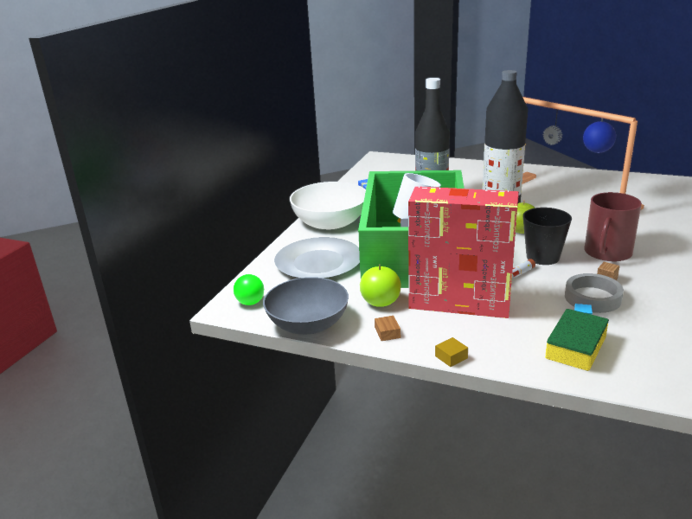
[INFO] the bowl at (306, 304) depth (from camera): 3.8ft
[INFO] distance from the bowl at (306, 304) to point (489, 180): 1.8ft
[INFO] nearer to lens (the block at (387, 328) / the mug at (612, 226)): The block
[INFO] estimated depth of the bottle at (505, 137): 4.6ft
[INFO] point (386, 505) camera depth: 6.4ft
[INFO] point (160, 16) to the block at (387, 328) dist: 2.4ft
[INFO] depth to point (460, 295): 3.6ft
